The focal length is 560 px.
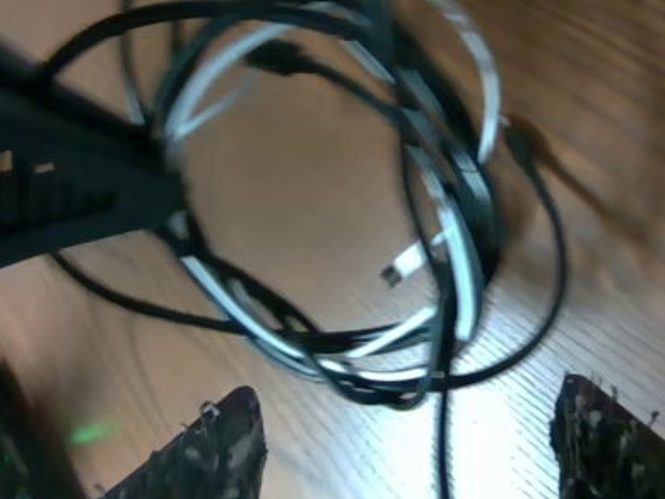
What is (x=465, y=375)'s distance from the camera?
263 mm

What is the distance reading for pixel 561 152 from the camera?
23.4 cm

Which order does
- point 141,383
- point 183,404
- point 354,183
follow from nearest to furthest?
point 354,183, point 183,404, point 141,383

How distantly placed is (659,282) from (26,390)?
523 millimetres

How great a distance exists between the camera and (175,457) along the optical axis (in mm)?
73

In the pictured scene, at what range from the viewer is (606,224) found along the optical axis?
22.3 centimetres

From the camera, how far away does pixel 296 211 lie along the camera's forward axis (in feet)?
1.079

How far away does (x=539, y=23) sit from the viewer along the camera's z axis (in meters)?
0.239

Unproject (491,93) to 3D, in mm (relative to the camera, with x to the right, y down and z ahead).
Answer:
(73, -72, 248)

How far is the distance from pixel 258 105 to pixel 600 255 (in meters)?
0.220

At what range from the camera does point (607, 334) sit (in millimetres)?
223

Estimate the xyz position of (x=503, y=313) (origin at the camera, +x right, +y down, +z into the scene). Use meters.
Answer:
(0.080, 0.030, 0.251)

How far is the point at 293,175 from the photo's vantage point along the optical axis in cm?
33.0

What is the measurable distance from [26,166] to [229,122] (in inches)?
9.34

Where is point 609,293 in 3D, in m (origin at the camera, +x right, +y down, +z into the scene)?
(0.116, 0.018, 0.222)

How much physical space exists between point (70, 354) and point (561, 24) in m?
0.441

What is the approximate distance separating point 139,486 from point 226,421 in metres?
0.018

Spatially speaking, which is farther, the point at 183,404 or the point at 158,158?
the point at 183,404

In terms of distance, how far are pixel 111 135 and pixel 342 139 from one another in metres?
0.173

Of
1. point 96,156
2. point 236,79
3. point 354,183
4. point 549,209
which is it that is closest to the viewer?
point 96,156

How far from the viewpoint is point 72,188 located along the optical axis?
0.143 metres

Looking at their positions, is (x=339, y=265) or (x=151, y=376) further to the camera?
(x=151, y=376)
